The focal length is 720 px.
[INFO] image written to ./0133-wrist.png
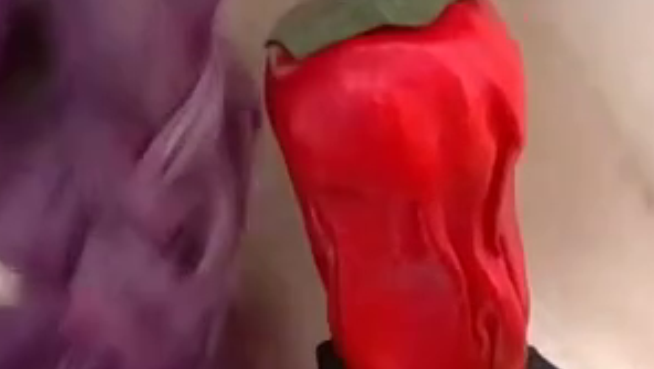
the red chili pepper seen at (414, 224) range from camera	85 mm.
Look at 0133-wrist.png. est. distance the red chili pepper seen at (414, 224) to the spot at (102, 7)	67 mm.
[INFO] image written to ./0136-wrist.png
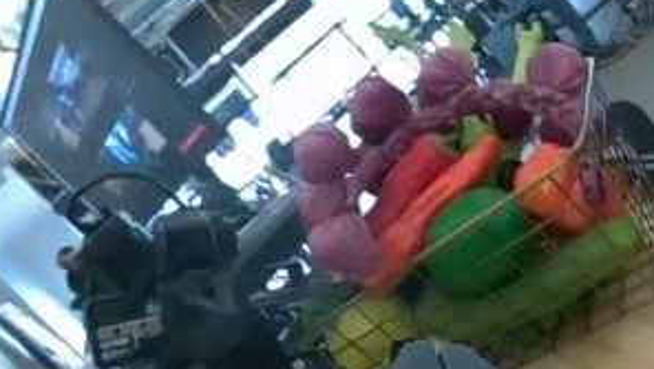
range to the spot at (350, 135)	558 mm.
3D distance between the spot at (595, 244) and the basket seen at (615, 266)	20 mm.
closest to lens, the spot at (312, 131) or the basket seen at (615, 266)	The basket seen at (615, 266).
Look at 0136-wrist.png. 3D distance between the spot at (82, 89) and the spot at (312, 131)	838 mm.
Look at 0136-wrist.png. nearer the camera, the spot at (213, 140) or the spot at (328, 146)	The spot at (328, 146).
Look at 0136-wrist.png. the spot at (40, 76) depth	1328 mm.
